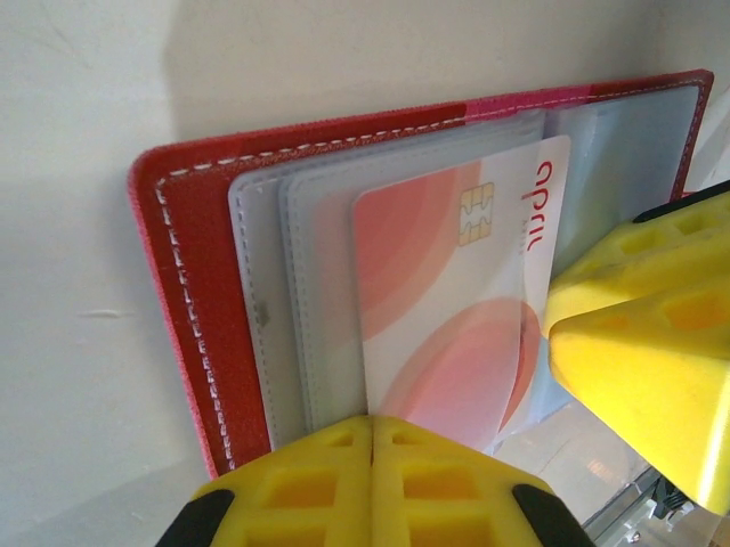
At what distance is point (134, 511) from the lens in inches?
3.01

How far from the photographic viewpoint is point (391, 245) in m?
0.08

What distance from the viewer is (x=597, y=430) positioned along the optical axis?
20.3cm

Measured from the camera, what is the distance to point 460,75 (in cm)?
8.4

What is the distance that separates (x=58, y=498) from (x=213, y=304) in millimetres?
39

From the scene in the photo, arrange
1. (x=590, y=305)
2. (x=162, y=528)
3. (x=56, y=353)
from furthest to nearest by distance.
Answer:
1. (x=590, y=305)
2. (x=162, y=528)
3. (x=56, y=353)

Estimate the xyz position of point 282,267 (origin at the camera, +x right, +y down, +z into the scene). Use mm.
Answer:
(-12, -1, 67)

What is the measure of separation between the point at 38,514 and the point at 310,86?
7.7 centimetres

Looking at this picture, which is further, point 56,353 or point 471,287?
point 471,287

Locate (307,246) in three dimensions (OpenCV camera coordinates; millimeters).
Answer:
(-9, -4, 68)

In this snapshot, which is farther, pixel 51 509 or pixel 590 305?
pixel 590 305

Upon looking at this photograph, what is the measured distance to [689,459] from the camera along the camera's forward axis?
0.08 m

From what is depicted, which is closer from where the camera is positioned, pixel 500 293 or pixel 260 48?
pixel 260 48

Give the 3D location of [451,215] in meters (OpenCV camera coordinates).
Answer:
(0.016, -0.010, 0.082)

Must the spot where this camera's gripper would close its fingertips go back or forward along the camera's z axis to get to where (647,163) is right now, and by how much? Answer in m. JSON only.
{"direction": "forward", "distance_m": 0.029}

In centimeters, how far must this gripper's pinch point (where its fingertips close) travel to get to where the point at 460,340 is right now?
2.8

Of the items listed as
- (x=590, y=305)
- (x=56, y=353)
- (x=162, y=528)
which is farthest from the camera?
(x=590, y=305)

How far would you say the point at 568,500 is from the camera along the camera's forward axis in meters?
0.22

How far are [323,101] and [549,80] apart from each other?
57 millimetres

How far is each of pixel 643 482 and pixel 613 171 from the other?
0.920 feet

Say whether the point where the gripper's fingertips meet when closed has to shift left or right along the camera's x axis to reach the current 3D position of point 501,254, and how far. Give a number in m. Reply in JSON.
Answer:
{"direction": "right", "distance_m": 0.027}

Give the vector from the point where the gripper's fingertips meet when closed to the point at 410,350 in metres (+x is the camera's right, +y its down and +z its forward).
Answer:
(0.007, -0.019, -0.004)

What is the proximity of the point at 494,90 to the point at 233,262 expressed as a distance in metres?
0.06

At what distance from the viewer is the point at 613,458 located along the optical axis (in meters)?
0.23

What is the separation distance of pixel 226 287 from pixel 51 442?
34 mm

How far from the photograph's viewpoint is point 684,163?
136 mm

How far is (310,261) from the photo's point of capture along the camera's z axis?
0.07 metres
